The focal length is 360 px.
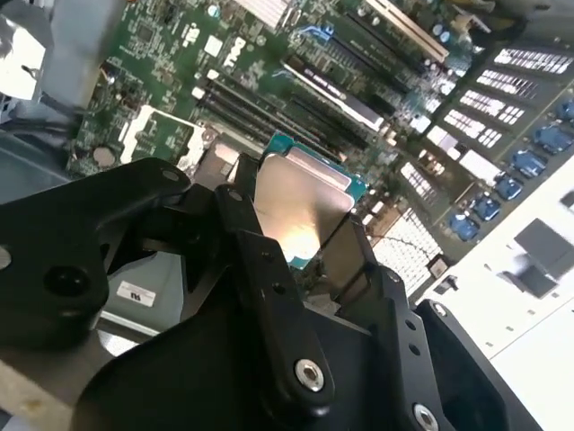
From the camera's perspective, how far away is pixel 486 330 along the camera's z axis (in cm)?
53.7

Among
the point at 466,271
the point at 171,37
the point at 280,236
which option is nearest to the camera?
the point at 280,236

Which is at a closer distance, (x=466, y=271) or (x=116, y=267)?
(x=116, y=267)

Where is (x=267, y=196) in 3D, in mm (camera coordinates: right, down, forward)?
(-8, -7, 139)

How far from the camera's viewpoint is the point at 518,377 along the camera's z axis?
0.599 metres

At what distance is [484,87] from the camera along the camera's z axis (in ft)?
0.989

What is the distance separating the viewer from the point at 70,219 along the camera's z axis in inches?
2.87

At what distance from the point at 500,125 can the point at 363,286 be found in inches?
8.57

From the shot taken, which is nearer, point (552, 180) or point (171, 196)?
point (171, 196)

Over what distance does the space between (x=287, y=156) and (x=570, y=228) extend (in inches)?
17.79

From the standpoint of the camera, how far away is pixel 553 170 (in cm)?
21.6

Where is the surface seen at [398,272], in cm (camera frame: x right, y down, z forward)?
(9.8, 5.0, 31.4)

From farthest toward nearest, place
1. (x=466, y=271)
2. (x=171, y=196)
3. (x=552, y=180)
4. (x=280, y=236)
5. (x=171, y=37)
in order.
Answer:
(x=171, y=37) → (x=466, y=271) → (x=552, y=180) → (x=280, y=236) → (x=171, y=196)

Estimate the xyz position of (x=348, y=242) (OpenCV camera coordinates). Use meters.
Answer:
(0.024, 0.011, 0.140)

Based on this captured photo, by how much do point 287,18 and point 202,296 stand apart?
27.3cm

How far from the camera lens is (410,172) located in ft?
1.119

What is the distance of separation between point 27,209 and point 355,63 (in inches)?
11.95

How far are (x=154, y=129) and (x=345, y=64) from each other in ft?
0.621

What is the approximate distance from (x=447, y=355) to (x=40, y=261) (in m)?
0.102

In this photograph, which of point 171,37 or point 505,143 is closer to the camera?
point 505,143

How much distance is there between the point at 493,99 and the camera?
0.285 metres

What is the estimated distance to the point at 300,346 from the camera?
66 mm

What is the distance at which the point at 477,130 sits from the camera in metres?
0.285
